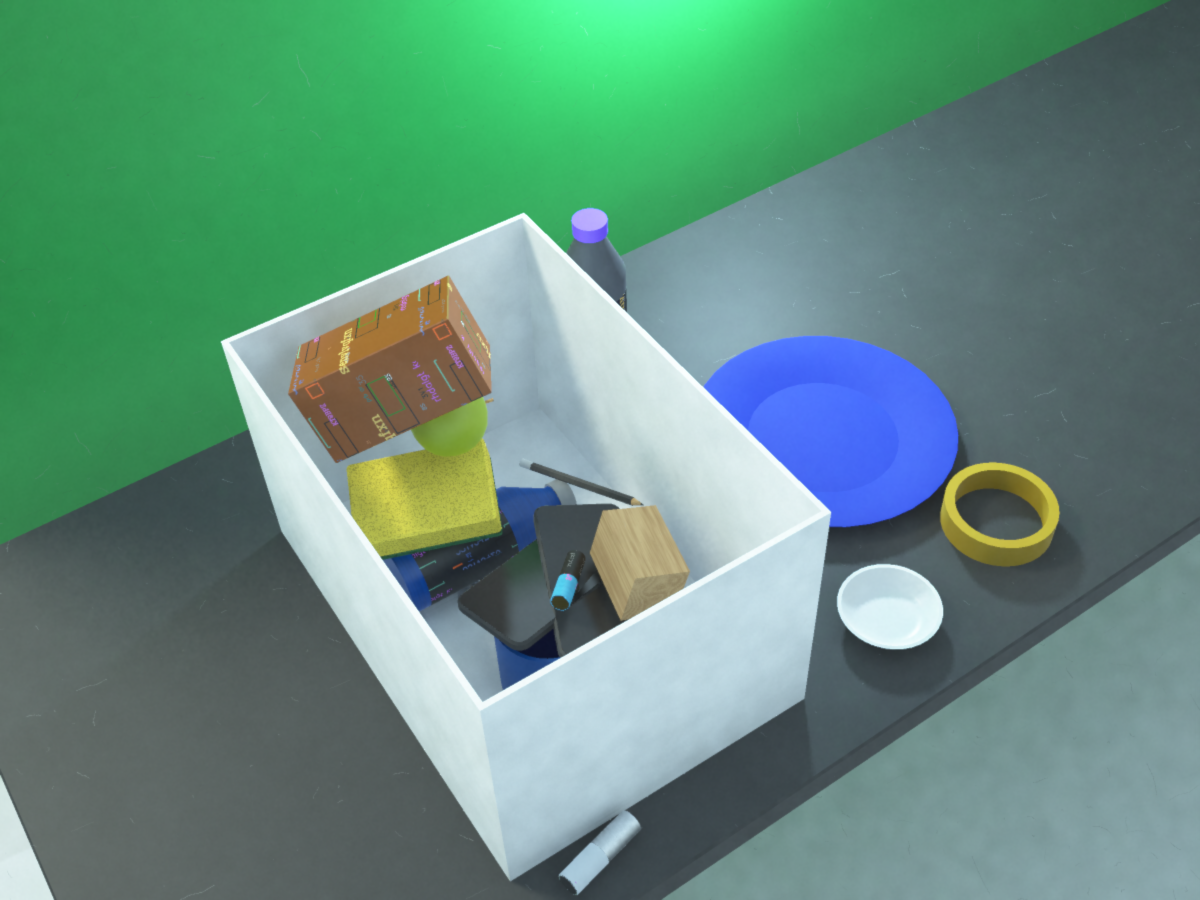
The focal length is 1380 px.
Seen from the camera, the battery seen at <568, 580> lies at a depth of 98 cm.
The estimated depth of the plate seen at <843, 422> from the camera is 123 cm.
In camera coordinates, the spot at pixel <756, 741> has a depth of 102 cm.
